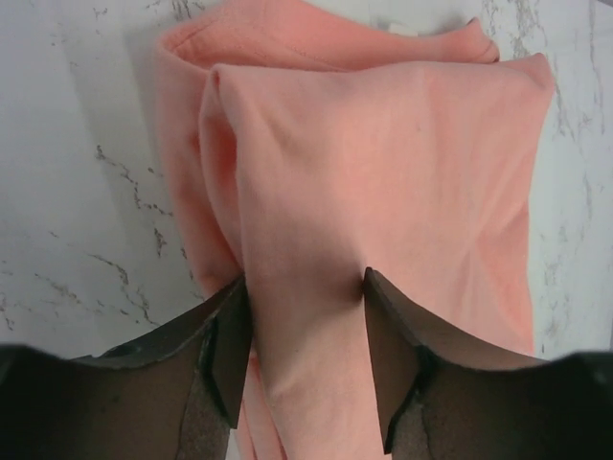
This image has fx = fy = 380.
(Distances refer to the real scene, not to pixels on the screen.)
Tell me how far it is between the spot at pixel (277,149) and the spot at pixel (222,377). approx. 6.8 cm
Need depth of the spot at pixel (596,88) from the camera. approx. 39.7 cm
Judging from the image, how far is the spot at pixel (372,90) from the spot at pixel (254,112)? approx. 5.1 cm
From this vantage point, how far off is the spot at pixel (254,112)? approx. 11.3 cm
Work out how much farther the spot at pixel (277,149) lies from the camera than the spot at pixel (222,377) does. approx. 2.5 cm
